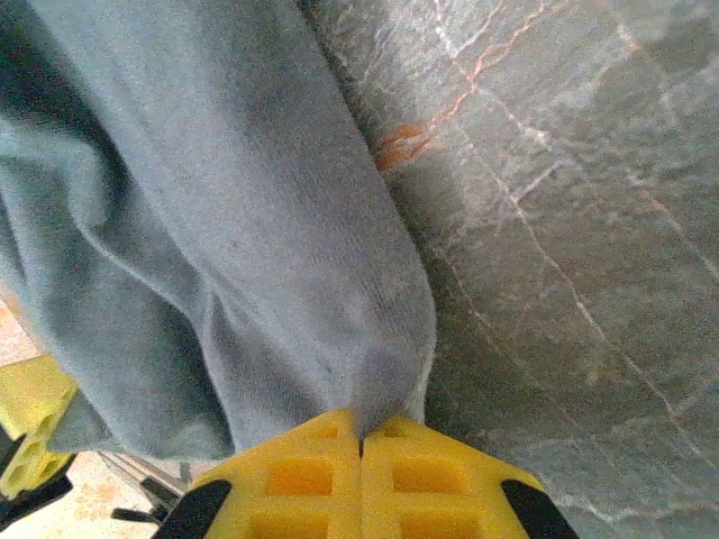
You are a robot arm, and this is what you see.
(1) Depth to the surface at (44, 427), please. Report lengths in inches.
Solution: 7.6 in
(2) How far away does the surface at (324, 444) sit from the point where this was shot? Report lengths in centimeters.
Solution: 7.5 cm
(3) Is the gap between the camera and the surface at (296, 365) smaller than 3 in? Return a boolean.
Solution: false
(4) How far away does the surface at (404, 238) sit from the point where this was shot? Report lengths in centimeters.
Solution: 7.8 cm
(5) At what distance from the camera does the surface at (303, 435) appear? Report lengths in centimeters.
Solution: 7.8 cm
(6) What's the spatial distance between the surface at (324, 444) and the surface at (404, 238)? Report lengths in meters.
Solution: 0.038 m
